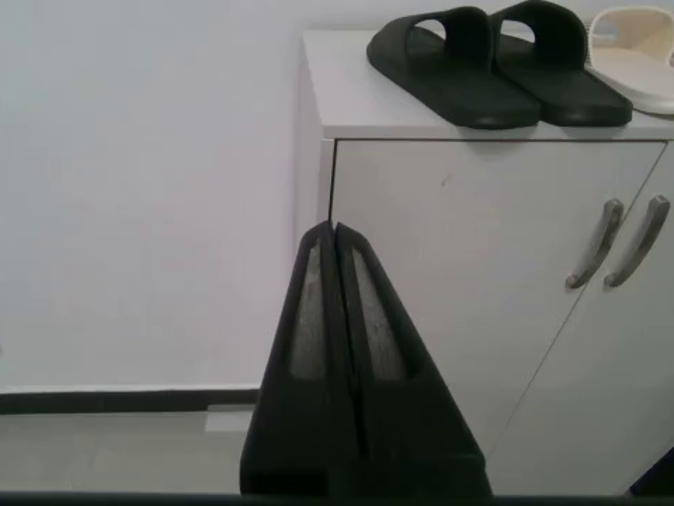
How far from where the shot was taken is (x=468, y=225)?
1.140 ft

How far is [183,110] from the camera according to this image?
1.732ft

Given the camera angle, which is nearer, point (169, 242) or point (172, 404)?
point (169, 242)

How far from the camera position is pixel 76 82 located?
492 mm

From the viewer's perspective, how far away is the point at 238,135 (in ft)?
1.80

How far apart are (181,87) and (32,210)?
0.27 m

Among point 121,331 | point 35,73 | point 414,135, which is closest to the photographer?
point 414,135

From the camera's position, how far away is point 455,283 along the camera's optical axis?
0.38 metres

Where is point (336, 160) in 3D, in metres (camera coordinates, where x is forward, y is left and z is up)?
(0.295, 0.002, 0.059)

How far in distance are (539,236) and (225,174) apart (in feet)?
1.23

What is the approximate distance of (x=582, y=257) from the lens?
1.273 feet

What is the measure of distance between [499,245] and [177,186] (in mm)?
404

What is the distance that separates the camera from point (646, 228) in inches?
14.49

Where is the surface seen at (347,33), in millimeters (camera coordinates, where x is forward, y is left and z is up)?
(481, -9, 228)

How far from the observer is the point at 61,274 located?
642 millimetres

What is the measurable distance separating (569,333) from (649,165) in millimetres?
176

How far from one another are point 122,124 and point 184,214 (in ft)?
0.45

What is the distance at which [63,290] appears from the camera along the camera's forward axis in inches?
26.00

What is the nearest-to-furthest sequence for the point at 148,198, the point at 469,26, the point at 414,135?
the point at 414,135
the point at 469,26
the point at 148,198

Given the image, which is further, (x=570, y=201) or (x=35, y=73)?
(x=35, y=73)

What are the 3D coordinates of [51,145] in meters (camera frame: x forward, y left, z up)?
(0.528, 0.348, 0.131)

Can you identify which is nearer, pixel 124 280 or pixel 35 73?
pixel 35 73

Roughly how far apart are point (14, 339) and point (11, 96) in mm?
422
